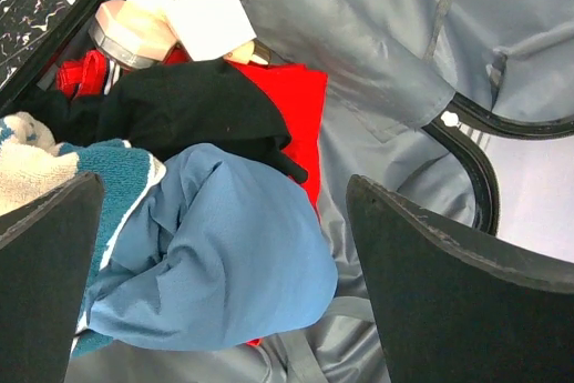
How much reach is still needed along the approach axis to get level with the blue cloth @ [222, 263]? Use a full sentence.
For the fingertips to be even with the blue cloth @ [222, 263], the arm must advance 1.8 cm.
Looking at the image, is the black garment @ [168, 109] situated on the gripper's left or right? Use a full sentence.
For alignment with the black garment @ [168, 109], the direction of travel is left.
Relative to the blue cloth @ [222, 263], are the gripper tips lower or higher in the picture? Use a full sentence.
The gripper tips are higher in the picture.
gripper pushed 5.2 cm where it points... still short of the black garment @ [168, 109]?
yes
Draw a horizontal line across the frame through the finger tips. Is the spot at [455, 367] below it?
Yes.
